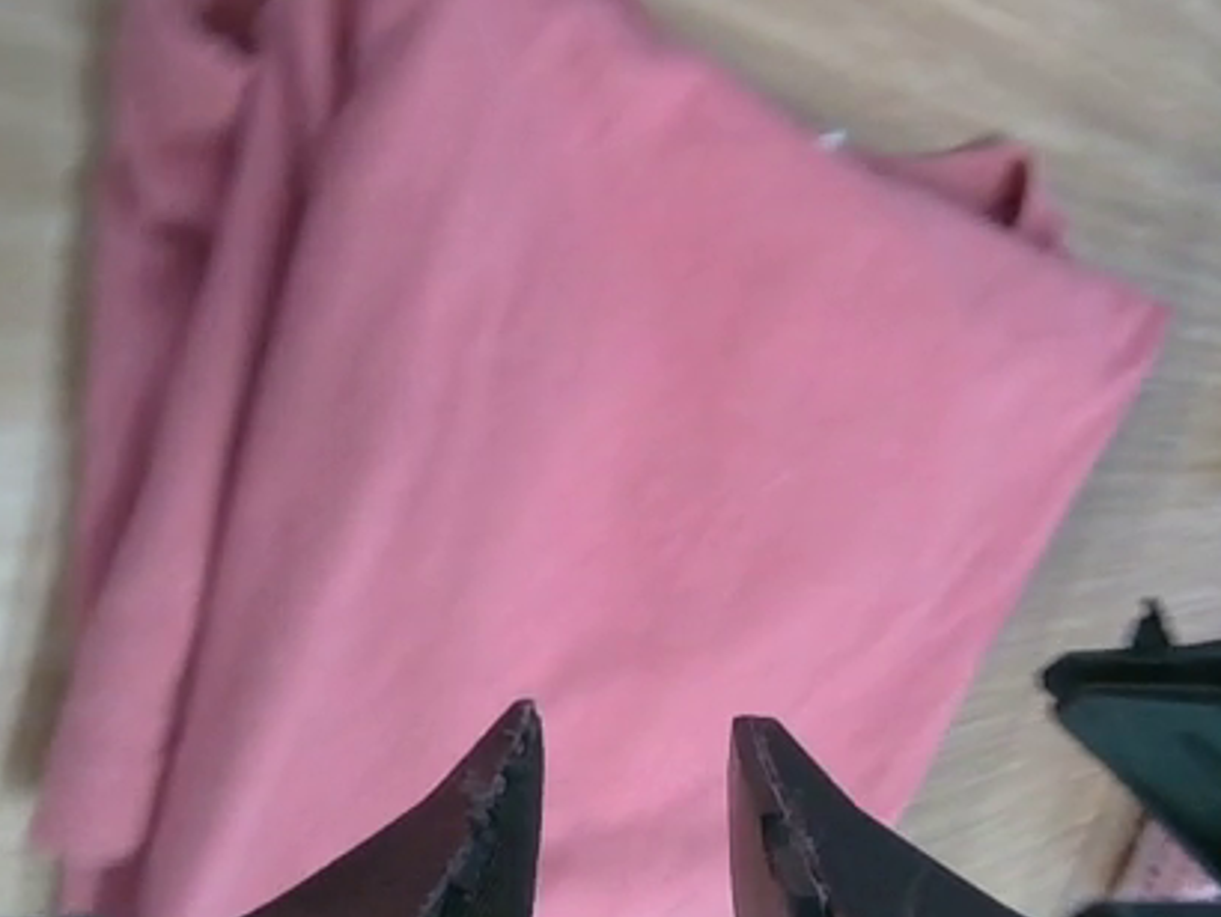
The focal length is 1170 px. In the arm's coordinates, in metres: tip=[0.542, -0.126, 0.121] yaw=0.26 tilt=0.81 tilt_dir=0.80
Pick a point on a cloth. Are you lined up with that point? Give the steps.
Cloth: pixel (522, 373)
Spot straight below the gripper: (341, 521)
Gap right in the image ≈ 0.041 m
Gap up in the image ≈ 0.017 m
Image right, in the arm's axes = (cos(yaw), sin(yaw)) = (cos(0.26), sin(0.26)) = (0.966, 0.257)
Image up, in the arm's axes = (-sin(yaw), cos(yaw)) = (-0.257, 0.966)
Move = gap right · image right + gap up · image up = 0.041 · (0.966, 0.257) + 0.017 · (-0.257, 0.966) = (0.035, 0.027) m
Goal = tip + move = (0.542, -0.126) + (0.035, 0.027) = (0.577, -0.099) m
Distance to move = √(0.035² + 0.027²) = 0.044 m
Lined up (within 0.02 m)? 0.044 ≥ 0.02, so no
